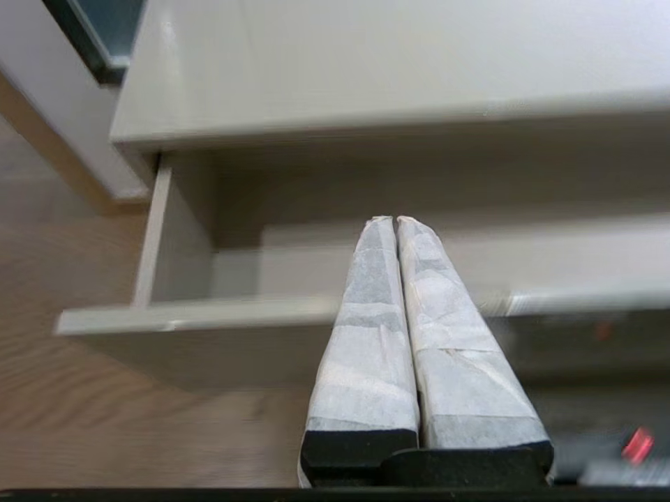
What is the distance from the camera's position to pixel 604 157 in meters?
0.618

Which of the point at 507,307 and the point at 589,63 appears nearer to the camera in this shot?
the point at 507,307

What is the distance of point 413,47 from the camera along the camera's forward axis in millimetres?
456

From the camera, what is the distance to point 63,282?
1056mm

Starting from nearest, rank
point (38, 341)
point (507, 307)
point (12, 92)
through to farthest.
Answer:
1. point (507, 307)
2. point (12, 92)
3. point (38, 341)

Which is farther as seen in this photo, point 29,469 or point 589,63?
point 29,469

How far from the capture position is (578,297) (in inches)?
12.40

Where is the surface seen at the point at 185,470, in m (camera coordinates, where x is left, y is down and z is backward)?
(0.278, 0.408, -0.841)

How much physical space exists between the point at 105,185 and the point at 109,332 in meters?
0.819

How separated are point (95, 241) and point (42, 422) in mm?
409

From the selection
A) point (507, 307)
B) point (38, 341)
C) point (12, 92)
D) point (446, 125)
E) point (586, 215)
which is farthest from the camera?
point (38, 341)

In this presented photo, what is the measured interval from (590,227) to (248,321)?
1.541ft

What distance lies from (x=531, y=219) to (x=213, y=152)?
0.431 m

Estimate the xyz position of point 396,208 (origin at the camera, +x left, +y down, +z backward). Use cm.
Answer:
(-8.3, -5.7, -60.9)

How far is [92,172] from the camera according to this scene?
1017 mm

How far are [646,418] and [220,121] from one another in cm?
65.1

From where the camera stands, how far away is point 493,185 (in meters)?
0.615

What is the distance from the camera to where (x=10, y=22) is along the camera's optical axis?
707mm

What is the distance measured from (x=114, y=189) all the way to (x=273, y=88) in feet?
2.558

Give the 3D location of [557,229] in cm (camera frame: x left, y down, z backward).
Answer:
(-29.0, -2.9, -57.7)

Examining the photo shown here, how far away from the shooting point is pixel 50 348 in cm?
98.2

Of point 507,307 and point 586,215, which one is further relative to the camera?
point 586,215

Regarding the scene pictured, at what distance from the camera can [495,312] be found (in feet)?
1.067
